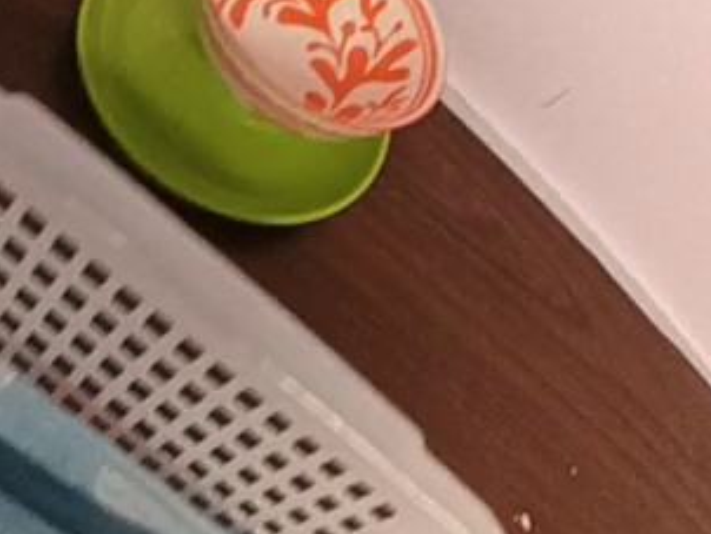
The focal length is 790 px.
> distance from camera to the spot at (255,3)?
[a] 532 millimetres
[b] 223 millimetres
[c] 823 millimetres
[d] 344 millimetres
d
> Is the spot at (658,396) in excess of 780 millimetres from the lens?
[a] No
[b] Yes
a
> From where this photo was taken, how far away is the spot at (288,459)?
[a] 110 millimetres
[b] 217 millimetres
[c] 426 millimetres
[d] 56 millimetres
b
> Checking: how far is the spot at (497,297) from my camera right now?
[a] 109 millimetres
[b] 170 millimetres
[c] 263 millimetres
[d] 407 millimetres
d
